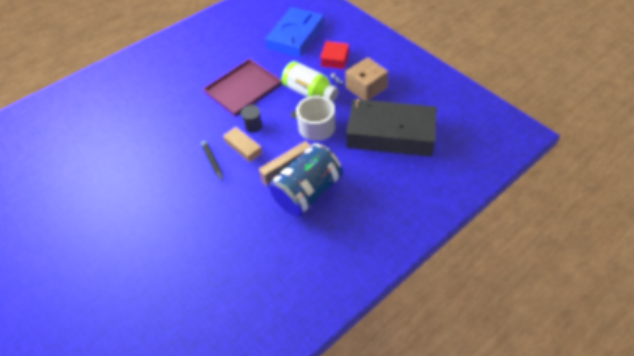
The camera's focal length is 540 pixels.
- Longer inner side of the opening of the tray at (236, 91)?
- about 12 cm
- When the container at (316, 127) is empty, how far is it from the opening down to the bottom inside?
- about 5 cm
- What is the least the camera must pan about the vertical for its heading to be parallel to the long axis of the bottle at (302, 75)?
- about 47°
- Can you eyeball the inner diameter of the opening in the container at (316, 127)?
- about 6 cm
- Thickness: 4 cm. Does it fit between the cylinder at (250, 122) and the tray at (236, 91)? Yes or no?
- no
